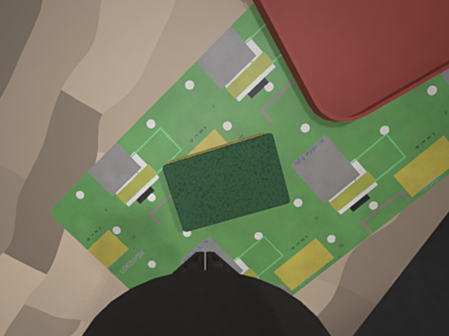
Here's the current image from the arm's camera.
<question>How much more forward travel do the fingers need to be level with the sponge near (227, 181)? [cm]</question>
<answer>~9.0 cm</answer>
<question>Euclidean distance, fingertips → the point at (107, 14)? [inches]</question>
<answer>~9.2 in</answer>
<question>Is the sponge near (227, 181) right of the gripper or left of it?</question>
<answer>right</answer>
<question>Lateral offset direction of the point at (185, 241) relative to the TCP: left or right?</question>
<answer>left</answer>
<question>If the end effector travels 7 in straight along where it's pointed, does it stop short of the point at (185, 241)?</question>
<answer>no</answer>
